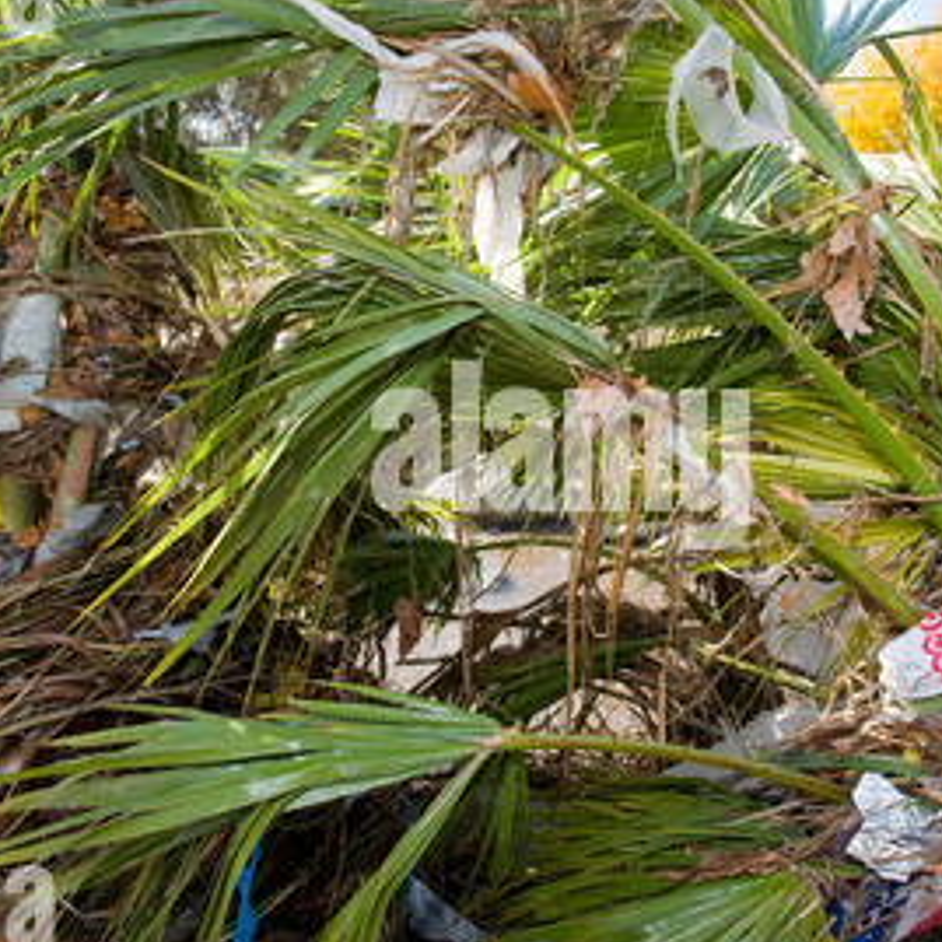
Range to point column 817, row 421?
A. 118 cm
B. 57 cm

A

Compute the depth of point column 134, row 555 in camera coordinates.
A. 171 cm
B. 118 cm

B

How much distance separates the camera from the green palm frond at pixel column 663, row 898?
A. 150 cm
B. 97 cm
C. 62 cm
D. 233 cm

B

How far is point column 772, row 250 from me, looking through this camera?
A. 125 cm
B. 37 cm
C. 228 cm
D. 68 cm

A

